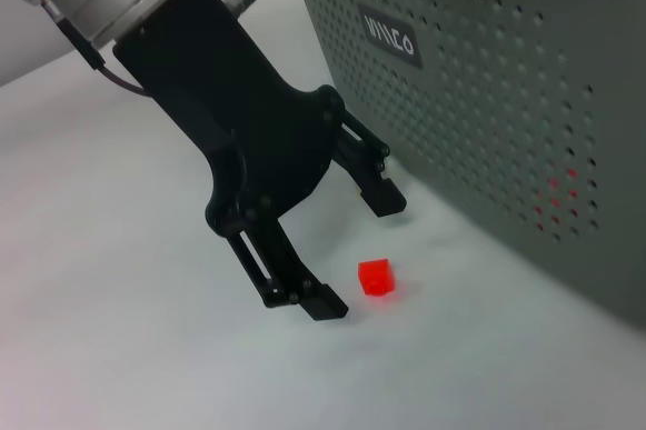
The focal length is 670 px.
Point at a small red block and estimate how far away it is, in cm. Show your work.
Pixel: (377, 276)
Opposite edges: (358, 278), (395, 278)
Size in the image = 395 - 358 = 37 px
Physical size ~ 1.9 cm
Depth = focal length * physical size / size in the image = 670 * 1.9 / 37 = 34.4 cm
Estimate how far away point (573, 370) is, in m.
0.29
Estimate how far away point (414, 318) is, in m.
0.34
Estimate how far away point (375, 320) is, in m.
0.34
